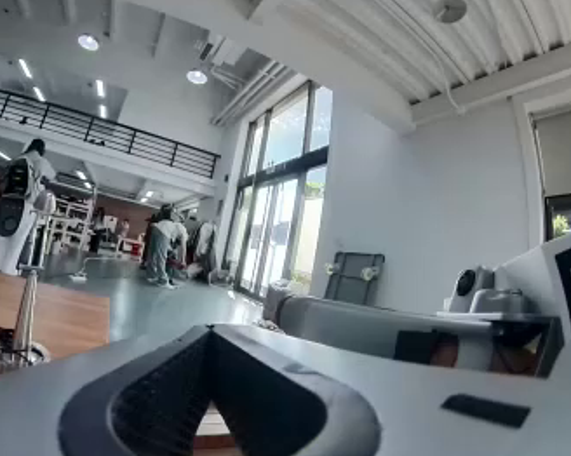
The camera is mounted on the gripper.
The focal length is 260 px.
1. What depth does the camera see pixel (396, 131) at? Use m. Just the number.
2.93
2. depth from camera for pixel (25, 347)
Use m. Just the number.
0.40
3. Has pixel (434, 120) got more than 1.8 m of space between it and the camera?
yes
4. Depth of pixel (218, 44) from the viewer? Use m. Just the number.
4.67
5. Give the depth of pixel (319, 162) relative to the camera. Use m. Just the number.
4.44
